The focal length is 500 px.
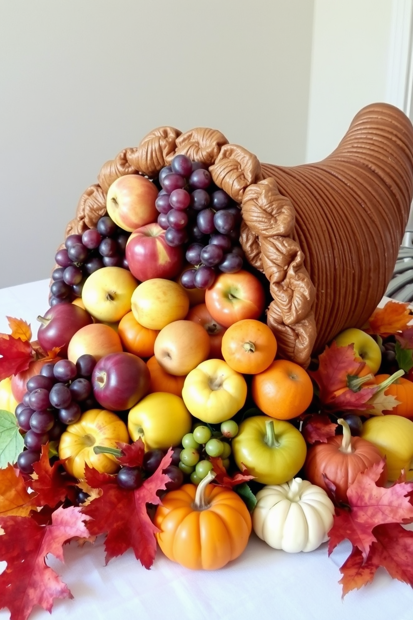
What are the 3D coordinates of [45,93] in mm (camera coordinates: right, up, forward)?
(-605, 813, 1894)

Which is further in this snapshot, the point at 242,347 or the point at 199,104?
the point at 199,104

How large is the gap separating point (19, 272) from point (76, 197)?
0.40 meters

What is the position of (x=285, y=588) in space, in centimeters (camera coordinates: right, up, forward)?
(9, -31, 56)

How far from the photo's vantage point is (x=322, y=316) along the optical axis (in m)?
0.77

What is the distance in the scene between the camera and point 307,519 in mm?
597

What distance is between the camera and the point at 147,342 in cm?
77

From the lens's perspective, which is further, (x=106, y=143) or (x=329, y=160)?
(x=106, y=143)

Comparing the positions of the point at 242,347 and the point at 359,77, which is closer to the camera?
the point at 242,347

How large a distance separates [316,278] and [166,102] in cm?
170

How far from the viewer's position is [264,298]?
29.8 inches

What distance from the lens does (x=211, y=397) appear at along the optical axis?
0.65 m

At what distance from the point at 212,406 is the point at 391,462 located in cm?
27

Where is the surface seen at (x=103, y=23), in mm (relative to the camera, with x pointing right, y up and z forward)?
(-393, 1086, 1915)

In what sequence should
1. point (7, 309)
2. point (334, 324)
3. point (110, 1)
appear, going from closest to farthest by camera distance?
point (334, 324) < point (7, 309) < point (110, 1)

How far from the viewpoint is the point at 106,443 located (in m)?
0.66

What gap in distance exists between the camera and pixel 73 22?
186cm

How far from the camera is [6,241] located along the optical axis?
6.77 ft

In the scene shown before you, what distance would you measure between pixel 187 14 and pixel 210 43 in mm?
159

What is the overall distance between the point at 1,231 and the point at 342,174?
61.9 inches

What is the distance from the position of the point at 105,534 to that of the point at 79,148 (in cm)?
176

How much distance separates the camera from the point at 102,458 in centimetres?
64

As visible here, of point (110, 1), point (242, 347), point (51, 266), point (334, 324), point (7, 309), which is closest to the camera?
point (242, 347)
